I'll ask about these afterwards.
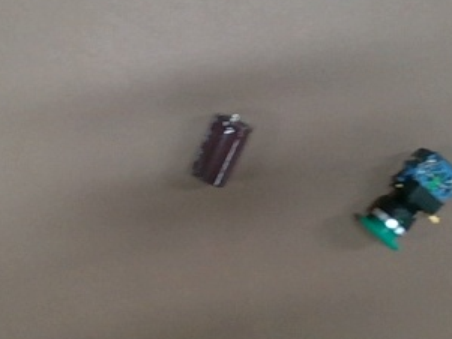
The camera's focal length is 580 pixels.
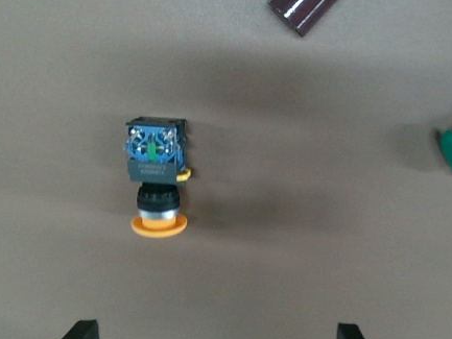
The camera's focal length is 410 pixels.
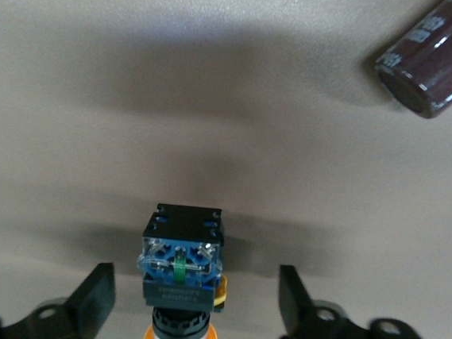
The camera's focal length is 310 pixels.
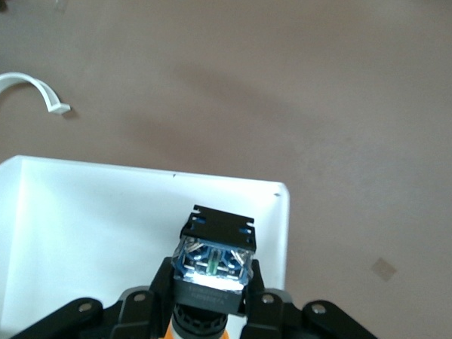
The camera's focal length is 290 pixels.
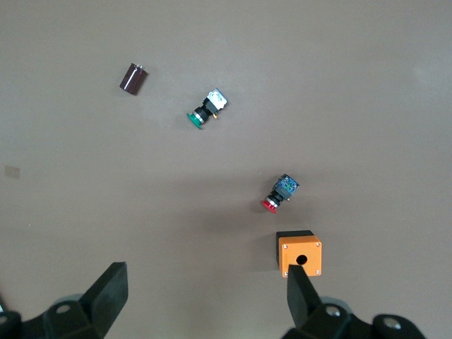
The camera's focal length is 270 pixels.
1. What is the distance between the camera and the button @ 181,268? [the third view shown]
13.5cm.
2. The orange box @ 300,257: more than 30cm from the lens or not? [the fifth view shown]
Yes.
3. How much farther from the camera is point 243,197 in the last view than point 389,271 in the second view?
27.1cm.
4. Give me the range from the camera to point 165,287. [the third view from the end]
13.7cm.
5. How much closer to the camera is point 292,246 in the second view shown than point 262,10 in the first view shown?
14.0cm.
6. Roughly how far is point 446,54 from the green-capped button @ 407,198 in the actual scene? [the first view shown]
11.5cm.
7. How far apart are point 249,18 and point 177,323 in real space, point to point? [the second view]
24.9cm.
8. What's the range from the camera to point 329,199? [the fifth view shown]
57.8cm.
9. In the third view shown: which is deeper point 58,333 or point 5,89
Point 5,89.
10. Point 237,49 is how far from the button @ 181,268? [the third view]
9.6cm.
